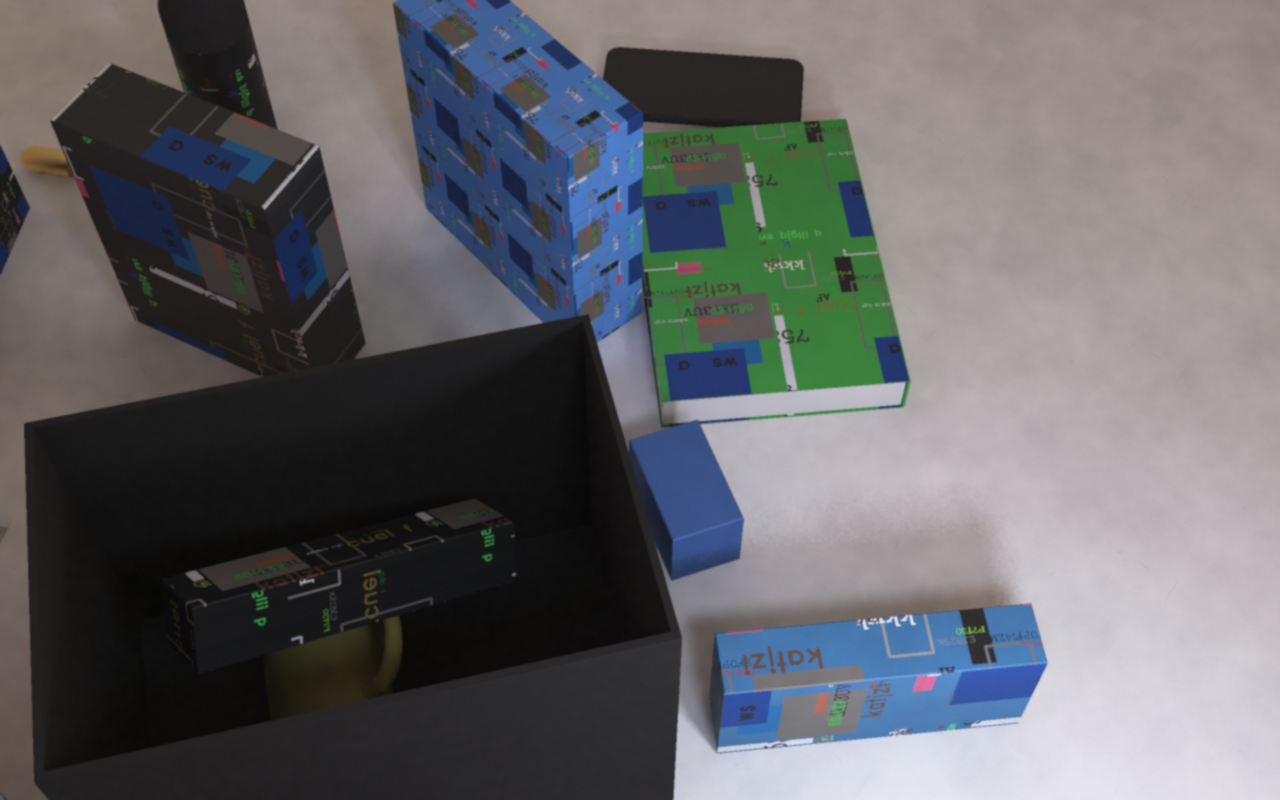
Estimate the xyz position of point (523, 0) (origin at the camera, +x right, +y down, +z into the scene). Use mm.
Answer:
(-98, -336, 1327)

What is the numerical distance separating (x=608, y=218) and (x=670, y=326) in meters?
0.103

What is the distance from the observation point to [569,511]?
3.322 feet

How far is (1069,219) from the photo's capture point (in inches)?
46.79

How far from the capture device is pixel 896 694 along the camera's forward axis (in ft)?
2.953

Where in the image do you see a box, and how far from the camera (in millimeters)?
[686,500], 985 millimeters

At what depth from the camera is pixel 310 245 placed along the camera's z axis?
99.3 cm

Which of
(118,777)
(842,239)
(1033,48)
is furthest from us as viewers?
(1033,48)

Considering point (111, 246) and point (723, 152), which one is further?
point (723, 152)

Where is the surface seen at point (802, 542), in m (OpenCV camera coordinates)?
(0.106, 0.093, 1.028)

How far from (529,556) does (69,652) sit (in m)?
0.311

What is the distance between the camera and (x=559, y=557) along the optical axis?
1.018 m

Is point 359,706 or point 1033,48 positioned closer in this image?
point 359,706

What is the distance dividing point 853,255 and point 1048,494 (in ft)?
0.718

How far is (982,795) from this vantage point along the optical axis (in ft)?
3.054

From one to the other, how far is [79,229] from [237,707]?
1.389 ft

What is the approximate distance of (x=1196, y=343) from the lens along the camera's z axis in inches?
44.16

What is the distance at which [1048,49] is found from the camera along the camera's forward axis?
129.4 centimetres
